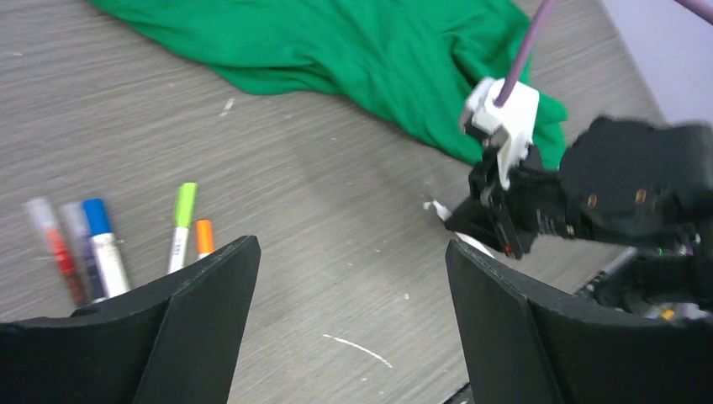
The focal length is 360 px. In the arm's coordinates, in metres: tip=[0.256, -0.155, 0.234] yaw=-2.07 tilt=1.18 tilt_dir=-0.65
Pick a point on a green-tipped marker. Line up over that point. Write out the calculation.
Green-tipped marker: pixel (189, 188)
Going straight down, the gripper lands at: (277, 283)
Error right in the picture ≈ -0.086 m
Error up in the picture ≈ 0.080 m
Picture right, in the arm's axes = (cos(yaw), sin(yaw)) = (cos(-2.07), sin(-2.07)) = (-0.479, -0.878)
Picture up, in the arm's axes = (-sin(yaw), cos(yaw)) = (0.878, -0.479)
Move = error right × picture right + error up × picture up = -0.086 × (-0.479, -0.878) + 0.080 × (0.878, -0.479) = (0.111, 0.037) m
Target = tip + move = (0.256, -0.155) + (0.111, 0.037) = (0.367, -0.118) m
Length of the move = √(0.111² + 0.037²) = 0.117 m
Lined up already (within 0.02 m)? 0.117 ≥ 0.02, so no
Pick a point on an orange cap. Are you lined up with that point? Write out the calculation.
Orange cap: pixel (203, 229)
Going straight down, the gripper lands at: (277, 283)
Error right in the picture ≈ -0.070 m
Error up in the picture ≈ 0.044 m
Picture right, in the arm's axes = (cos(yaw), sin(yaw)) = (cos(-2.07), sin(-2.07)) = (-0.479, -0.878)
Picture up, in the arm's axes = (-sin(yaw), cos(yaw)) = (0.878, -0.479)
Move = error right × picture right + error up × picture up = -0.070 × (-0.479, -0.878) + 0.044 × (0.878, -0.479) = (0.072, 0.040) m
Target = tip + move = (0.256, -0.155) + (0.072, 0.040) = (0.328, -0.115) m
Length of the move = √(0.072² + 0.040²) = 0.082 m
Lined up (within 0.02 m)? 0.082 ≥ 0.02, so no
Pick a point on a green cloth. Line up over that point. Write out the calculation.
Green cloth: pixel (399, 54)
Going straight down, the gripper lands at: (277, 283)
Error right in the picture ≈ 0.121 m
Error up in the picture ≈ 0.262 m
Picture right, in the arm's axes = (cos(yaw), sin(yaw)) = (cos(-2.07), sin(-2.07)) = (-0.479, -0.878)
Picture up, in the arm's axes = (-sin(yaw), cos(yaw)) = (0.878, -0.479)
Move = error right × picture right + error up × picture up = 0.121 × (-0.479, -0.878) + 0.262 × (0.878, -0.479) = (0.172, -0.232) m
Target = tip + move = (0.256, -0.155) + (0.172, -0.232) = (0.428, -0.387) m
Length of the move = √(0.172² + (-0.232)²) = 0.289 m
Lined up already (within 0.02 m)? 0.289 ≥ 0.02, so no
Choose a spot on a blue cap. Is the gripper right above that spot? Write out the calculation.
Blue cap: pixel (95, 210)
Going straight down, the gripper lands at: (277, 283)
Error right in the picture ≈ -0.154 m
Error up in the picture ≈ 0.053 m
Picture right, in the arm's axes = (cos(yaw), sin(yaw)) = (cos(-2.07), sin(-2.07)) = (-0.479, -0.878)
Picture up, in the arm's axes = (-sin(yaw), cos(yaw)) = (0.878, -0.479)
Move = error right × picture right + error up × picture up = -0.154 × (-0.479, -0.878) + 0.053 × (0.878, -0.479) = (0.120, 0.110) m
Target = tip + move = (0.256, -0.155) + (0.120, 0.110) = (0.376, -0.045) m
Length of the move = √(0.120² + 0.110²) = 0.163 m
Lined up (within 0.02 m)? 0.163 ≥ 0.02, so no
